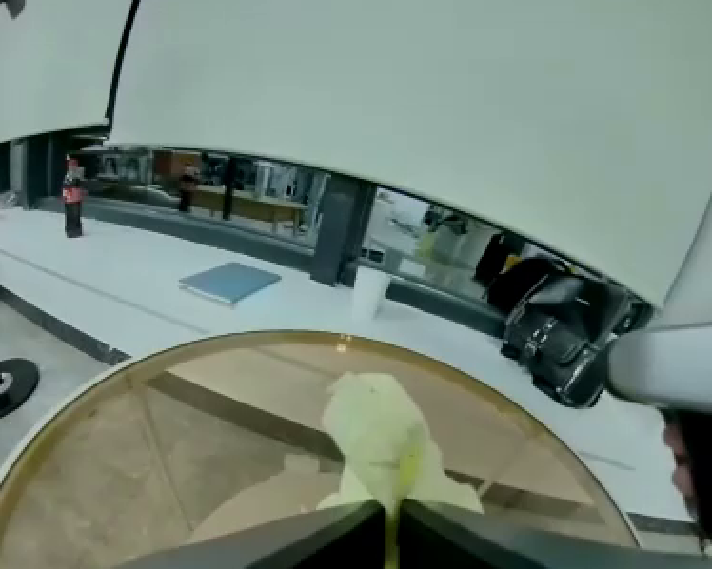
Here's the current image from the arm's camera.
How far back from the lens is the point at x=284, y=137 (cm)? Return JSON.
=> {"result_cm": 69.4}
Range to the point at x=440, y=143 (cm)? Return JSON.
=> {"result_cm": 61.7}
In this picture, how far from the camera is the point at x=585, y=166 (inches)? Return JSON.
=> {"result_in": 21.5}
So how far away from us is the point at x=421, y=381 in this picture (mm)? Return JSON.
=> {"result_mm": 408}
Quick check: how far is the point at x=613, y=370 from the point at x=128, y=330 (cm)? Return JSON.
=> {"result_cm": 99.9}
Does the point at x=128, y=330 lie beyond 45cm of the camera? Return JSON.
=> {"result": true}
